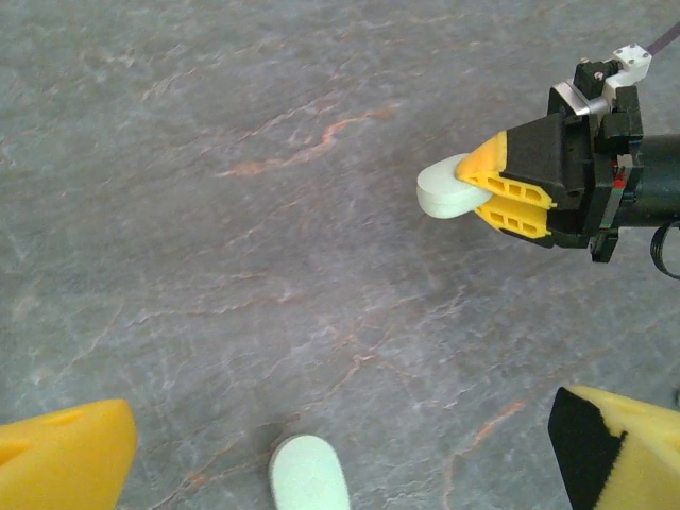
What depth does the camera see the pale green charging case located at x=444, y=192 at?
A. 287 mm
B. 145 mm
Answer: A.
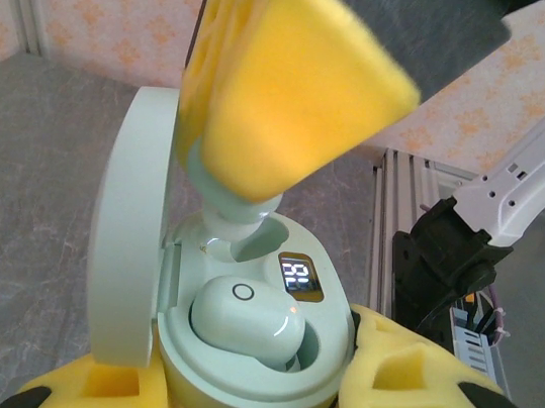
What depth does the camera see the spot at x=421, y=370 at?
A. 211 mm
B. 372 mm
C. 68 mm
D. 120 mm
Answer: C.
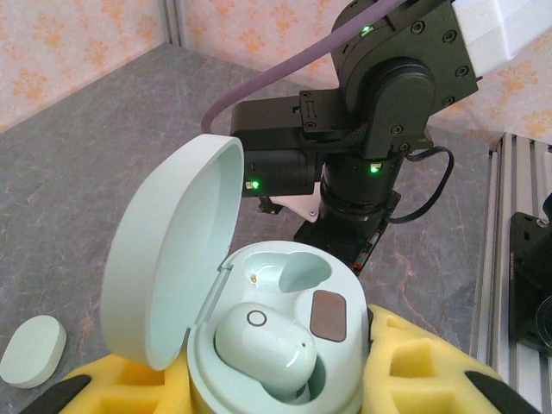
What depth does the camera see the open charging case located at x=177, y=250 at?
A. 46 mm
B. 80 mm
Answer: B.
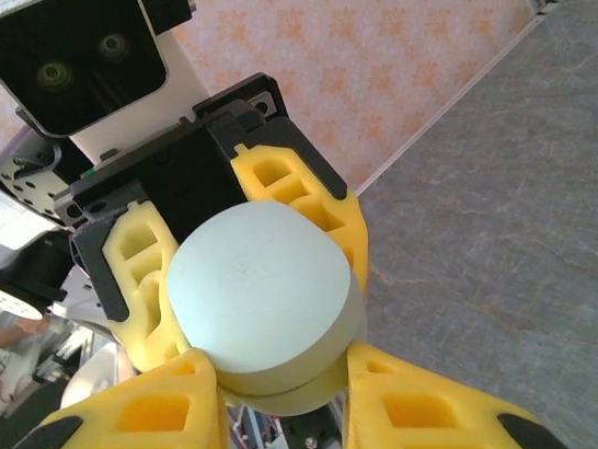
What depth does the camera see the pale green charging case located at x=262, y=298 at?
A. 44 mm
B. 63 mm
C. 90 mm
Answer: C.
